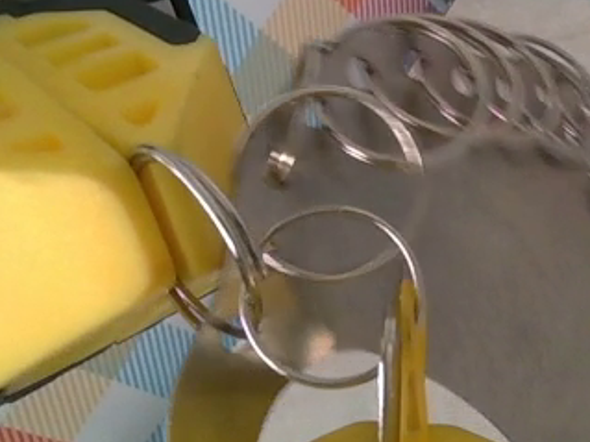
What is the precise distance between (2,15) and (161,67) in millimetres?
44

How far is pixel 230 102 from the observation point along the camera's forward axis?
0.105 metres

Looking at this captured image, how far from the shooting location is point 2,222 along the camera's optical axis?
0.273ft

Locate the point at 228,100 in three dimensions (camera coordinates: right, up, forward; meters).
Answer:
(-0.009, 0.017, 0.104)

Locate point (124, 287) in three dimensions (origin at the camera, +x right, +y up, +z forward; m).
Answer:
(-0.018, -0.007, 0.082)

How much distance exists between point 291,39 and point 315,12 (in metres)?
0.045

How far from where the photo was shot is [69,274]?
0.274ft

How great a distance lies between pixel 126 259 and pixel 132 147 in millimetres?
12

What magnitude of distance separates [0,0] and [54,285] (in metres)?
0.077

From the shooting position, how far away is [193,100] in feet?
0.306

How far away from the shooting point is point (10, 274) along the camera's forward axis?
0.281ft

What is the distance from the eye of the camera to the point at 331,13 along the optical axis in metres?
0.877

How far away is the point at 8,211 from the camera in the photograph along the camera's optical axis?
3.25 inches

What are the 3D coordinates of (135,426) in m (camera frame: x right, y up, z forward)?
(-0.191, -0.250, 0.931)

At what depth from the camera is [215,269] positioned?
85 mm

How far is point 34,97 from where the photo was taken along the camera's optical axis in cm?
9.6
